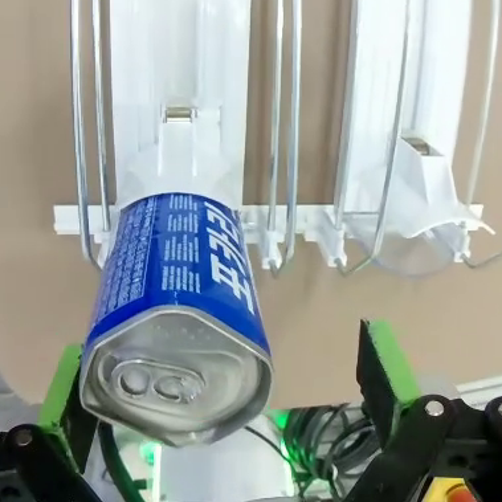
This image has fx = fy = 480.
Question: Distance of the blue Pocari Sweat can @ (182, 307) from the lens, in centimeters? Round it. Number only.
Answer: 11

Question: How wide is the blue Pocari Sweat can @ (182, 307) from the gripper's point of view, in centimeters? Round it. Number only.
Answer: 5

